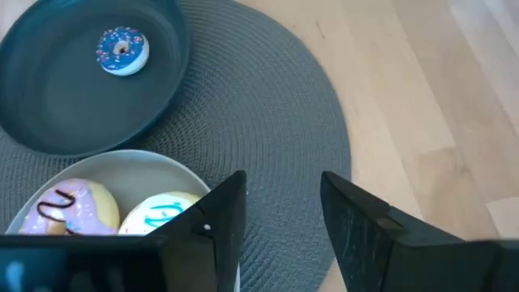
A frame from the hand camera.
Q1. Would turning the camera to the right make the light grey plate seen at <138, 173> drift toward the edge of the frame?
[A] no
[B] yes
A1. [B]

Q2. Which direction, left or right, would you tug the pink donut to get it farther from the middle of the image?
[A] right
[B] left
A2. [B]

